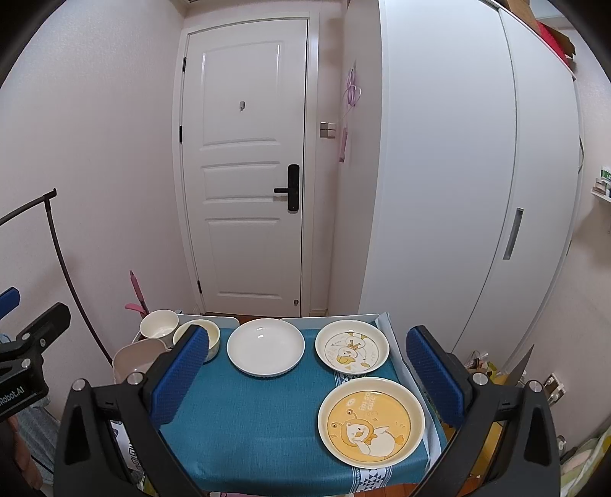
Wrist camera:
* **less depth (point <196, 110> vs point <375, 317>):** point <375, 317>
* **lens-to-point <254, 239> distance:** 149.7 centimetres
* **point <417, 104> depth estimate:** 45.2 centimetres
